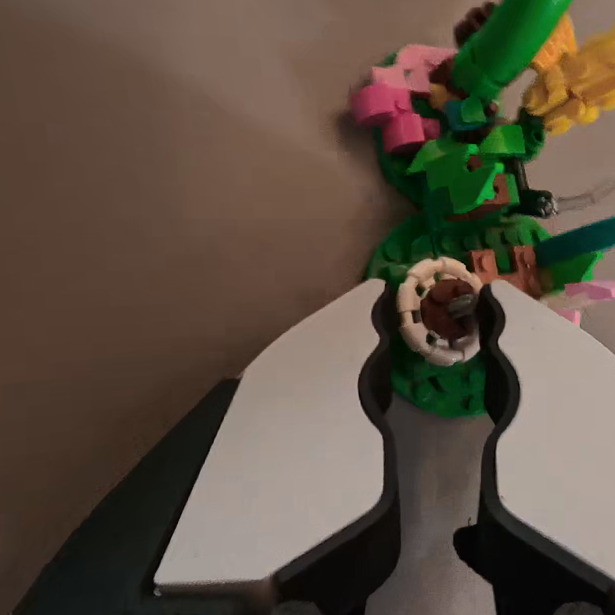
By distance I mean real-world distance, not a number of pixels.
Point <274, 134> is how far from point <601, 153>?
124 mm
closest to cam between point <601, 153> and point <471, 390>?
point <471, 390>
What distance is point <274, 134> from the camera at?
154 mm
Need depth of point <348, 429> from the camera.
85 mm
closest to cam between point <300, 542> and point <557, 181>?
point <300, 542>
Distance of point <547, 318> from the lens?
103 mm
